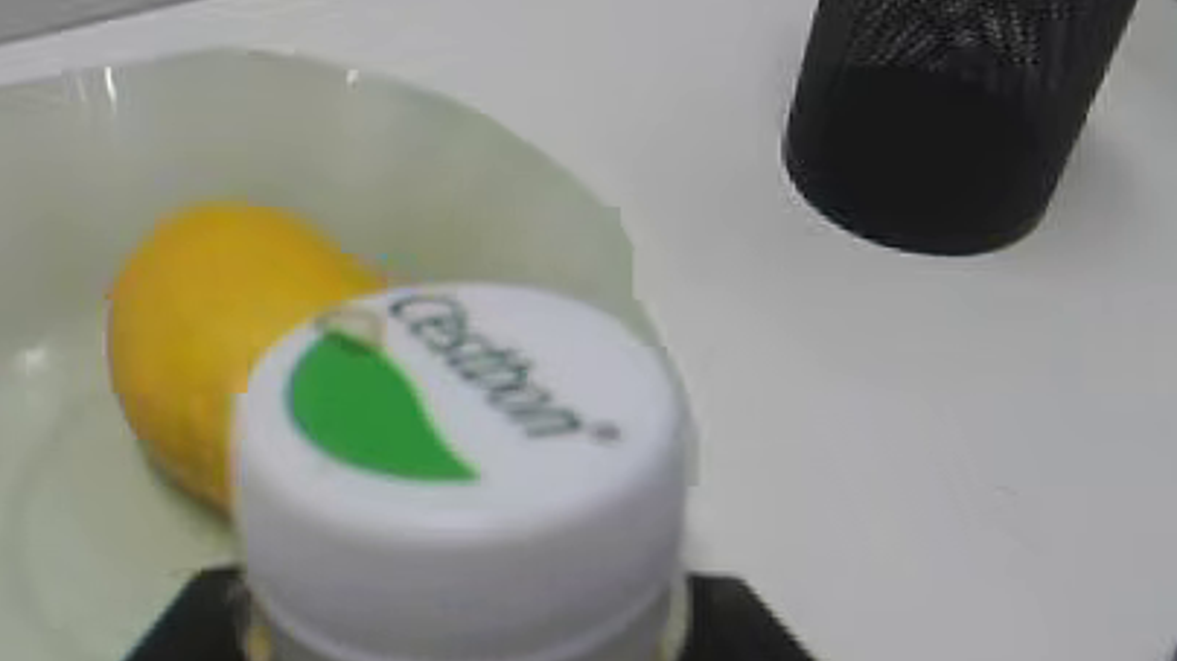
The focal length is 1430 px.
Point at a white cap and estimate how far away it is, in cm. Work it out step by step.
Pixel: (464, 449)
Edge pixels: (234, 486), (683, 486)
Size in the image = 683 - 234 = 449 px
True size ≈ 2.9 cm
Depth = focal length * true size / size in the image = 1430 * 2.9 / 449 = 9.2 cm
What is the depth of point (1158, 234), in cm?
40.6
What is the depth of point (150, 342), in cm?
31.2
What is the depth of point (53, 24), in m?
0.461
